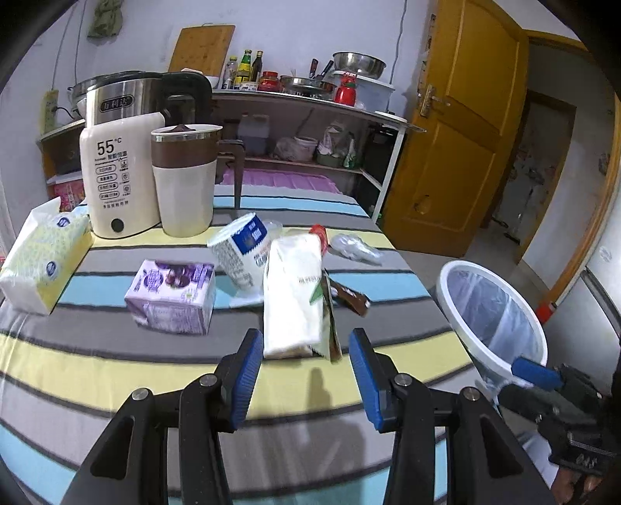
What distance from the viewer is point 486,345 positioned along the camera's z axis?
1.170 ft

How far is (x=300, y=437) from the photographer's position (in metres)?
0.13

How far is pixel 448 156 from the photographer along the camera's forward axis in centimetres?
102.5

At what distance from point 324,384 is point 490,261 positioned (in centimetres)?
221.9

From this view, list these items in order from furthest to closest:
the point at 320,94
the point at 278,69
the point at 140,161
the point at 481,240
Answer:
the point at 481,240 → the point at 278,69 → the point at 320,94 → the point at 140,161

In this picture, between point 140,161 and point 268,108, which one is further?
point 268,108

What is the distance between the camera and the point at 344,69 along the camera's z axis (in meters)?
0.81

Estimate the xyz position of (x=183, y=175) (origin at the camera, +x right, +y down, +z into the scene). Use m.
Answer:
(-0.139, -0.107, 0.224)

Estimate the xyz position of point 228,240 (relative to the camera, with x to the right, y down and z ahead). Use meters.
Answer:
(-0.060, -0.023, 0.172)

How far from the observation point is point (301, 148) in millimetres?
1073

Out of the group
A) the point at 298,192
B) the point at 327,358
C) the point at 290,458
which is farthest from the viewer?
the point at 298,192

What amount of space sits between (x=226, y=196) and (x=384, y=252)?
28.0cm

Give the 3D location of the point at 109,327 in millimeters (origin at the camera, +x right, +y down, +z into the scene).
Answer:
(-179, 51, 156)

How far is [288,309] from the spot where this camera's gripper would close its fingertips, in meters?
0.03

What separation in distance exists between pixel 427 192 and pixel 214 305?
51.61 inches

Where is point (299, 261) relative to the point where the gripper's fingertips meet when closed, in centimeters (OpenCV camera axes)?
(-0.6, -4.2, 3.7)

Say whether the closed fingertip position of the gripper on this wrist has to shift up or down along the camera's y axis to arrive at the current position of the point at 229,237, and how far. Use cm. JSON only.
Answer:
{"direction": "up", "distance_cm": 6.0}

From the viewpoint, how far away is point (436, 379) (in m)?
0.18

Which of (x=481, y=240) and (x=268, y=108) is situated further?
(x=481, y=240)

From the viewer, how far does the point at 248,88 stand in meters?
0.84

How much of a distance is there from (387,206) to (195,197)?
1.14 meters

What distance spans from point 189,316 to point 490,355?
30.7 centimetres

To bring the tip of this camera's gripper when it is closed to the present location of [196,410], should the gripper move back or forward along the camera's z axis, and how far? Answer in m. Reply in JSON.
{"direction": "back", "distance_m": 0.072}

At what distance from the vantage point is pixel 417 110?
0.88 meters

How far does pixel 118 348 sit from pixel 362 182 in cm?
134.5

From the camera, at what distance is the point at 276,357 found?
0.18 m
